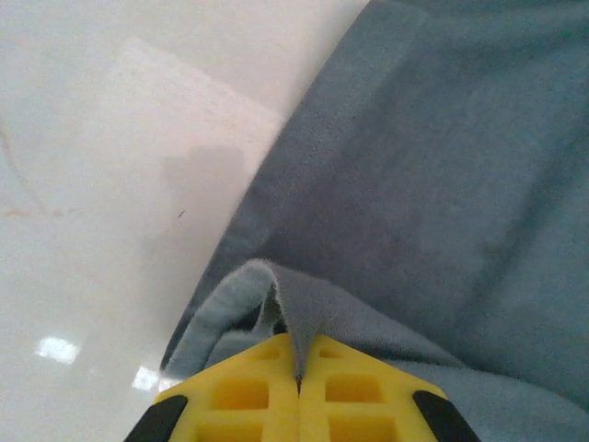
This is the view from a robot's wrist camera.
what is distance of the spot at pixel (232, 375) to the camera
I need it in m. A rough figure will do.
0.07 m.
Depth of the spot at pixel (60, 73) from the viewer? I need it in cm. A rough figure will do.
13 cm.
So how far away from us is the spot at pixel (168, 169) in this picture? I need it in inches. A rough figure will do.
5 in.
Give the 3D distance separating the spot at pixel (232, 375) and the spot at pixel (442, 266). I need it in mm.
128 mm.
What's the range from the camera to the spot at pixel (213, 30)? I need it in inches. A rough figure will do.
5 in.
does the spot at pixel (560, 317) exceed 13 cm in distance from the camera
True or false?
True.
